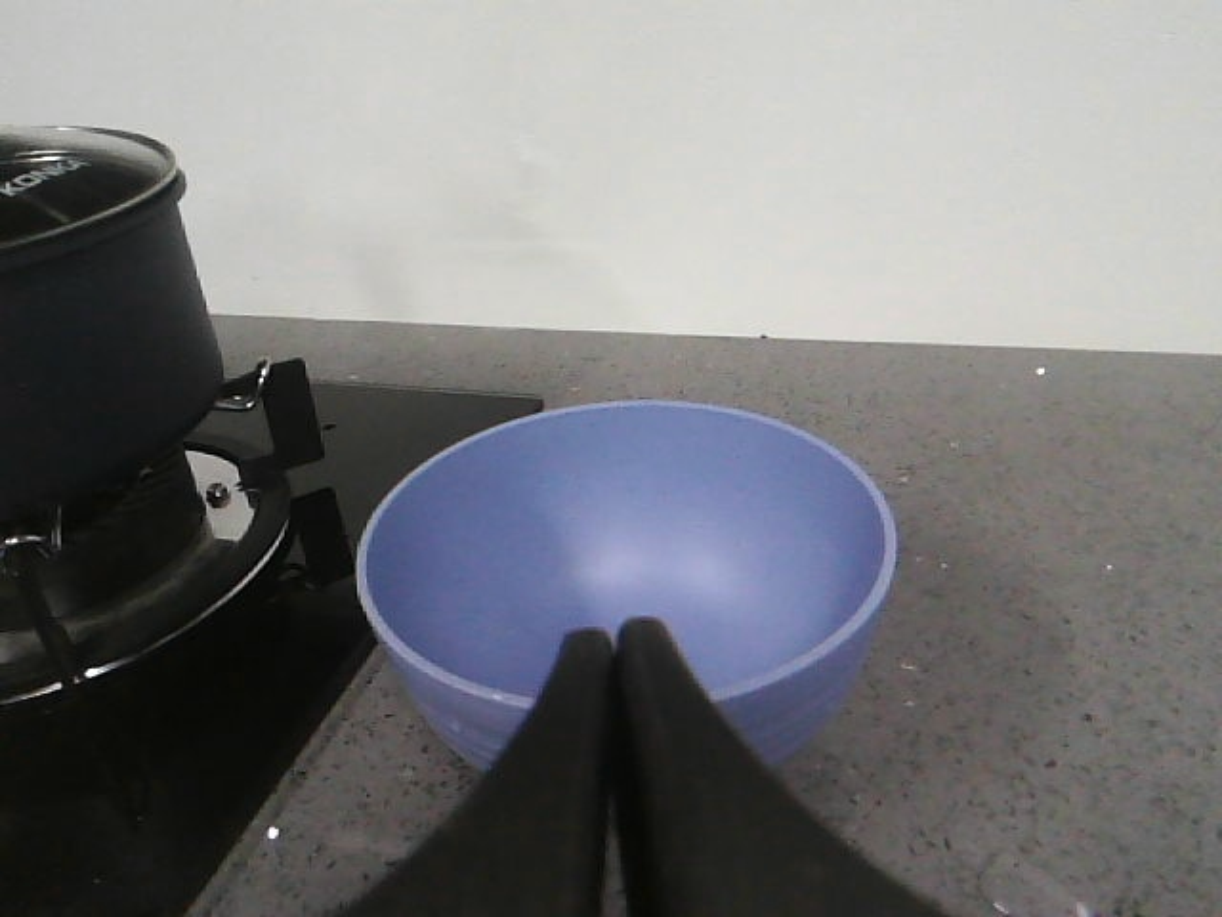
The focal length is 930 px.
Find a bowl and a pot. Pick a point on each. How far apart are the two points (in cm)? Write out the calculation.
Bowl: pixel (715, 520), depth ≈ 33.0 cm
Pot: pixel (111, 371), depth ≈ 30.1 cm
Offset across the image ≈ 20.3 cm
Depth offset = 33.0 − 30.1 = 2.9 cm
Straight-line distance = √(offset across the image² + depth offset²) = √(20.3² + 2.9²) = 20.5 cm
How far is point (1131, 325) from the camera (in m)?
0.495
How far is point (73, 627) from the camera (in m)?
0.326
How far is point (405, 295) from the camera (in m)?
0.602
